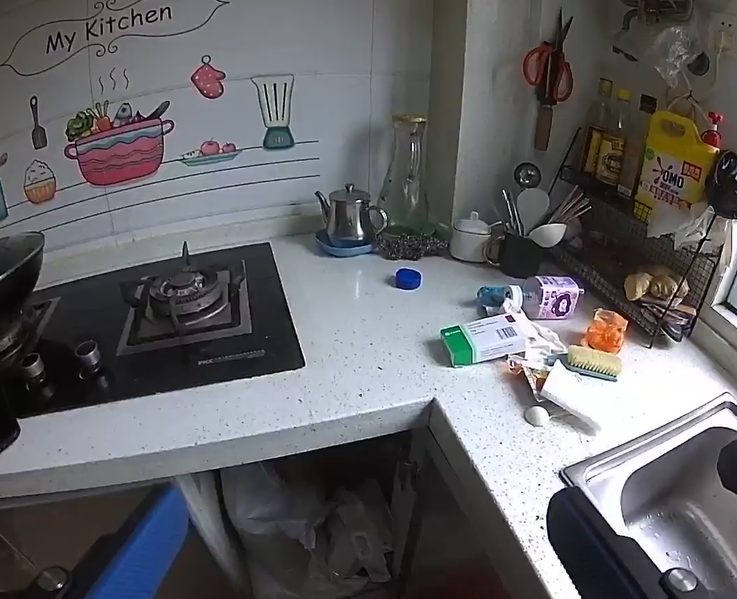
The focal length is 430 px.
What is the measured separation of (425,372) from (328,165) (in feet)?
1.749

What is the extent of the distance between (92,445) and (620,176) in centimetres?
94.3

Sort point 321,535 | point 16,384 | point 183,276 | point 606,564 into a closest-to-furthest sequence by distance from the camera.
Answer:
point 606,564, point 16,384, point 183,276, point 321,535

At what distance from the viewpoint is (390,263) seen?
799 mm

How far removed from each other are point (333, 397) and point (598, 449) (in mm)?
317

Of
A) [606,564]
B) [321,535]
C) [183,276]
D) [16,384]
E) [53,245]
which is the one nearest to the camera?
[606,564]

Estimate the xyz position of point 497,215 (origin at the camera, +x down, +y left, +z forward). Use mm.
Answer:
(-187, -276, 880)

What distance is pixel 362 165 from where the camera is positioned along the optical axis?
2.927 feet

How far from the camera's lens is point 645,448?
0.409 m

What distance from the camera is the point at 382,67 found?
0.796m

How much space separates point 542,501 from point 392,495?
1.600ft

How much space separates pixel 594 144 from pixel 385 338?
1.919ft

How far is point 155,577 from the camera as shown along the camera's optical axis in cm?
7.7

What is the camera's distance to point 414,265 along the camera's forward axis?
2.589 feet

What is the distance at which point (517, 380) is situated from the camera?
51.4 centimetres

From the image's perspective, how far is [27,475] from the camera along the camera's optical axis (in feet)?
1.146

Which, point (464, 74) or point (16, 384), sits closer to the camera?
point (16, 384)

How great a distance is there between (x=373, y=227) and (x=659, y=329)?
555 millimetres

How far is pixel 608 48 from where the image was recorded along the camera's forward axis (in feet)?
2.148

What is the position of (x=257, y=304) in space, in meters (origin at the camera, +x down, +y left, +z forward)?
(0.006, 0.170, 0.640)

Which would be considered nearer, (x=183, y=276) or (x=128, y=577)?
(x=128, y=577)

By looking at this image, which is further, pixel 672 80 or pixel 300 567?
pixel 300 567

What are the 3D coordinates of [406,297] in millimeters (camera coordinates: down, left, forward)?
(-4, -62, 687)
